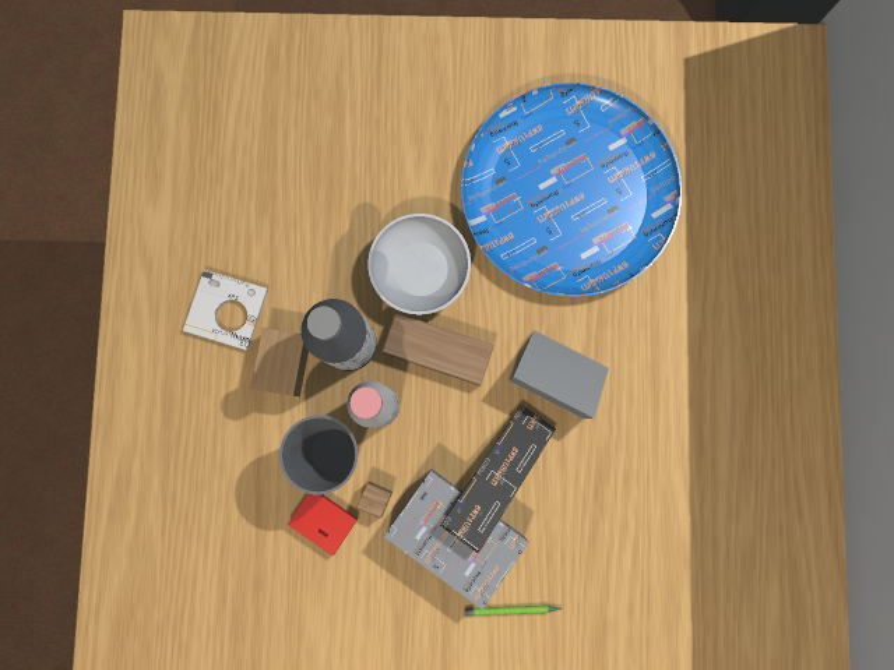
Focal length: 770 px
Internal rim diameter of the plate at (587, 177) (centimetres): 24.8
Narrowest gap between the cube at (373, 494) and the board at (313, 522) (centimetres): 1.2
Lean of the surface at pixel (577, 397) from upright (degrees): 46
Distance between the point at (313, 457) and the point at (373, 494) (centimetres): 8.4
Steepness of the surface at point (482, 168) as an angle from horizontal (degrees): 24
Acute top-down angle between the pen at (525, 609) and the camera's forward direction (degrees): 90
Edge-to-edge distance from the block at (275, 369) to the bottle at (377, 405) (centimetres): 6.7
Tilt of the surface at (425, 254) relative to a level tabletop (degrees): 0
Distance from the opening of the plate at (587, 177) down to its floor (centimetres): 2.2
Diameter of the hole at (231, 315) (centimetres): 3.7
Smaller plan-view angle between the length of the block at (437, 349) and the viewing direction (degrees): 70
